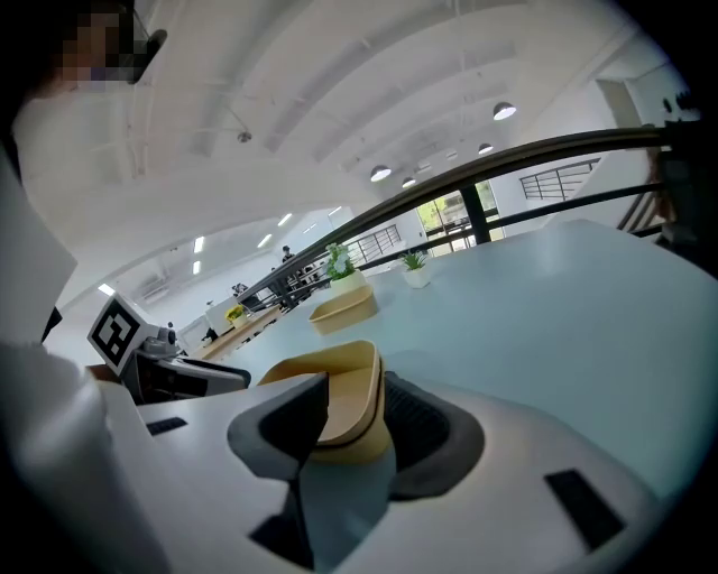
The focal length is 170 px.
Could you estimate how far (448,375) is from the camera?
0.490 feet

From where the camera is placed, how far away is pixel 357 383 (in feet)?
0.51

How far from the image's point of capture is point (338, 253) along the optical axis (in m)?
0.51

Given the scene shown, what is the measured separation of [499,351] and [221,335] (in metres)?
1.70

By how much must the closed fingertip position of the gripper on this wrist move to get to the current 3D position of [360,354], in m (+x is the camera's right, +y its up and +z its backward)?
(0.011, -0.013, -0.061)

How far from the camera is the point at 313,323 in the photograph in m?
0.37

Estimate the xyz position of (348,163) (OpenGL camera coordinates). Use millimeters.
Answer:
(-258, 3798, -4341)

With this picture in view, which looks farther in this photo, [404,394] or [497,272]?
[497,272]

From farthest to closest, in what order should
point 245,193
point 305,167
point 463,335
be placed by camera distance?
1. point 305,167
2. point 245,193
3. point 463,335

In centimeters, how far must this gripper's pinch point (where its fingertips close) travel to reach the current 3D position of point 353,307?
24.2

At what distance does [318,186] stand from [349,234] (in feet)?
13.38

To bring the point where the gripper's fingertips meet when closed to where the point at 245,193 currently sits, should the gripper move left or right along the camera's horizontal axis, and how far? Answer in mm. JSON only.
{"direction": "left", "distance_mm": 2081}

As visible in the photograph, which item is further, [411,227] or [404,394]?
[411,227]

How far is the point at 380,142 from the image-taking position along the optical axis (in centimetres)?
381.8

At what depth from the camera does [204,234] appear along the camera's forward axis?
208.5cm

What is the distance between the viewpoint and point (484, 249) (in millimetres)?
421

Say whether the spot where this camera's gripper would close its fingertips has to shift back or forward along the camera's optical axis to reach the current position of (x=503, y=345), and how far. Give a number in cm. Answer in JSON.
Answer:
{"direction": "forward", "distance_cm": 3.5}

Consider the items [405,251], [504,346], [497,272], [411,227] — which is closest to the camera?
[504,346]

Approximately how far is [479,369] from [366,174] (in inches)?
252.11

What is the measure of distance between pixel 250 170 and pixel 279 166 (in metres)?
0.75

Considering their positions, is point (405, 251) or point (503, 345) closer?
point (503, 345)

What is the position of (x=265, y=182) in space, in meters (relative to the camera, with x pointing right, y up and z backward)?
(-1.878, 2.231, -2.883)

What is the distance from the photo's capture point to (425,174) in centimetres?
498.8

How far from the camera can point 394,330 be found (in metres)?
0.27

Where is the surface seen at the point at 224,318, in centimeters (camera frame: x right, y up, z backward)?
(-113.2, -24.2, -123.3)

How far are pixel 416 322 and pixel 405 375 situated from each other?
10.6cm

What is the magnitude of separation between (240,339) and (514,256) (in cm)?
141.1
